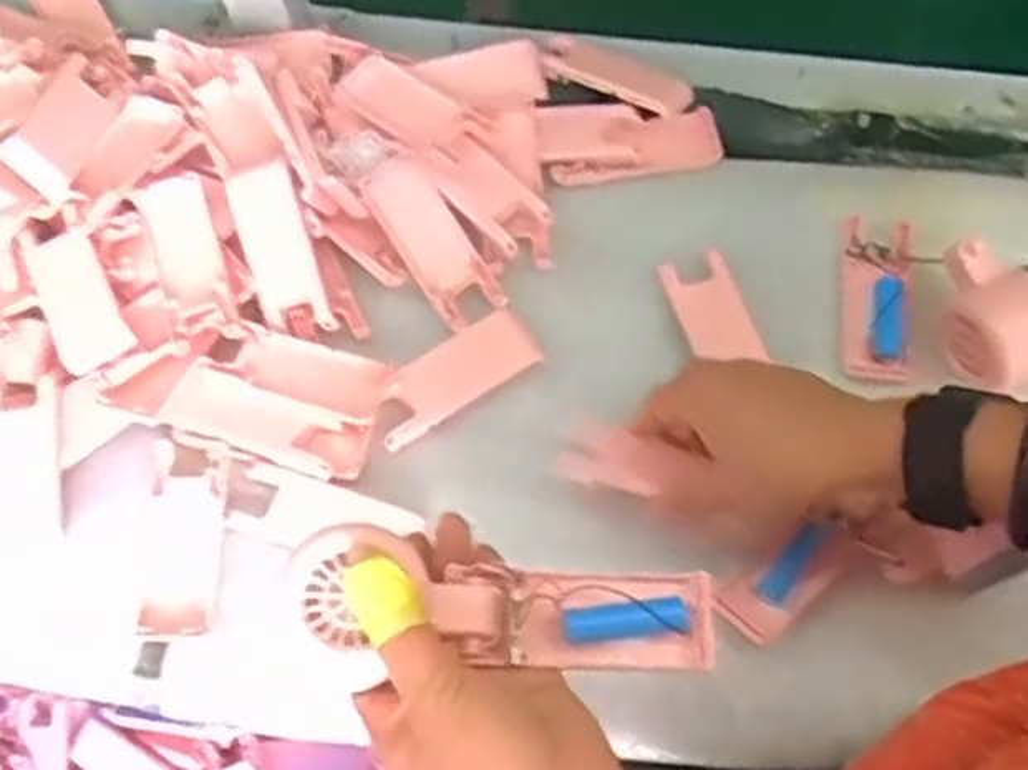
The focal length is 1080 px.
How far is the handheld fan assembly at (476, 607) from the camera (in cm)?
41.9
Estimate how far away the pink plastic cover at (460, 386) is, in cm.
61.7
